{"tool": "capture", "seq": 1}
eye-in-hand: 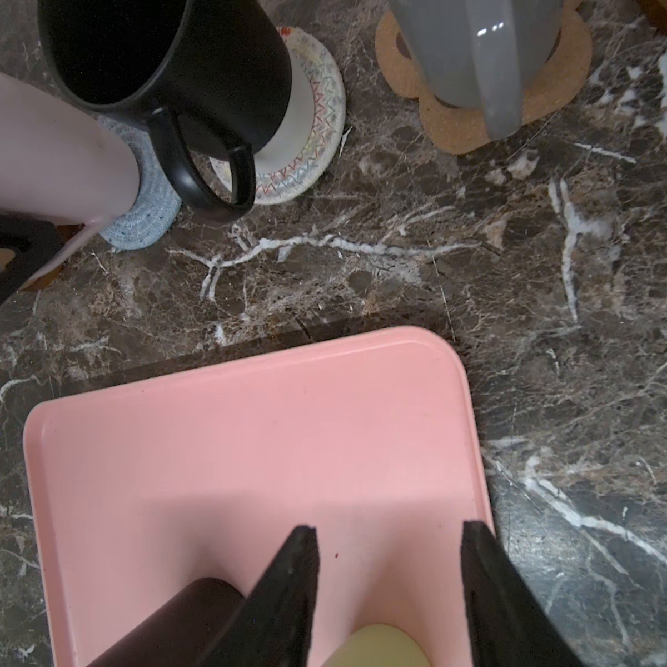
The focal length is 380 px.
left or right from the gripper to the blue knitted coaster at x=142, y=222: Left
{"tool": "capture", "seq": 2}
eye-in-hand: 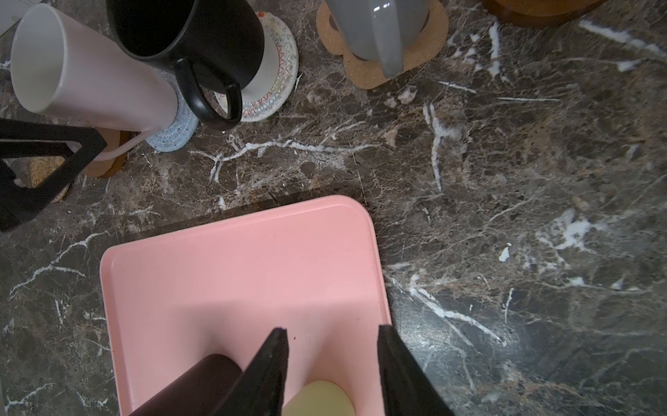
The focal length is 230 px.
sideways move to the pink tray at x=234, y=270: Left: 10.8 centimeters
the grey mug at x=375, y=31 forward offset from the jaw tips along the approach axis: 8.3 centimeters
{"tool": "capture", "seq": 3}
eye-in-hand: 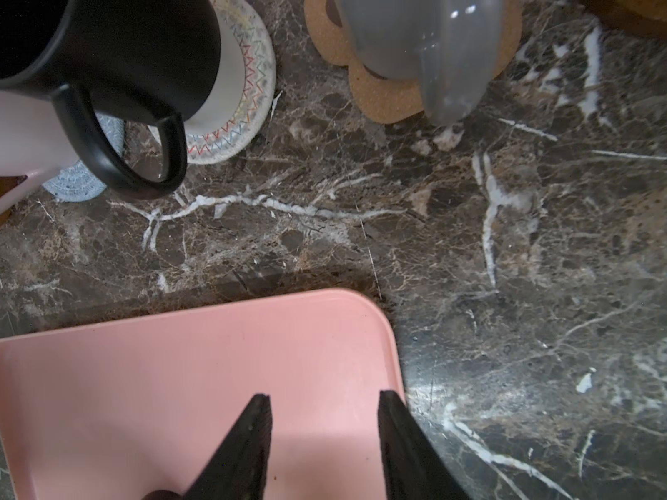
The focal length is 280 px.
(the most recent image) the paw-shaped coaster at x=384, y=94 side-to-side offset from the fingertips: Right: 3.6 centimeters
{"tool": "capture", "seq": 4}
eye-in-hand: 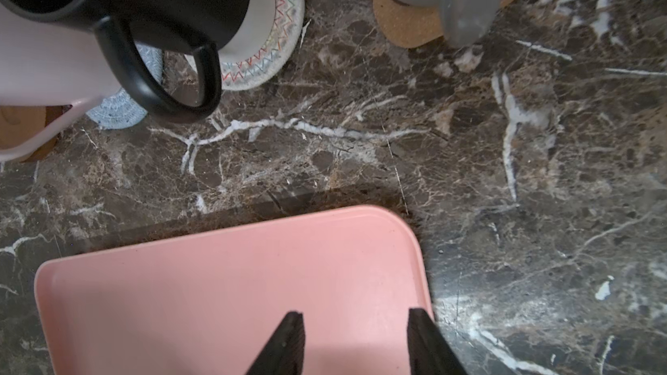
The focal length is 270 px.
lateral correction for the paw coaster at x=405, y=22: Right
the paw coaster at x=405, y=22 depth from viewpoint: 16.4 centimeters
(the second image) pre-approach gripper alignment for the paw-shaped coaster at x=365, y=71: Right: 3.2 centimeters, up: 9.4 centimeters
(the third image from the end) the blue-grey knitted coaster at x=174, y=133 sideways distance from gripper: Left: 19.1 centimeters
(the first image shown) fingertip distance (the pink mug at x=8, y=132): 26.4 centimeters
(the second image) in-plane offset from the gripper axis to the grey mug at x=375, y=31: Right: 2.3 centimeters, up: 10.8 centimeters
